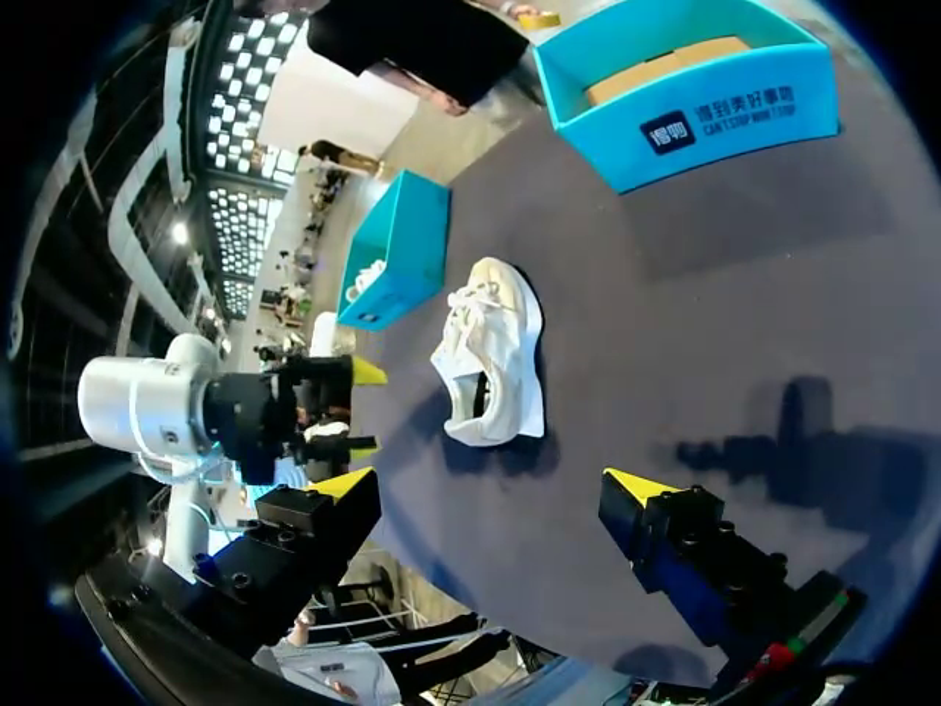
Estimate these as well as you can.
### If this photo were rotated 180 degrees, would the white shoe near <485, 353> end up to the left or right of the teal shoebox near <655, 147>?
Right.

### Were the wrist camera rolled upside down about its lens axis, would the white shoe near <485, 353> show up to the left or right of the teal shoebox near <655, 147>?
Right.

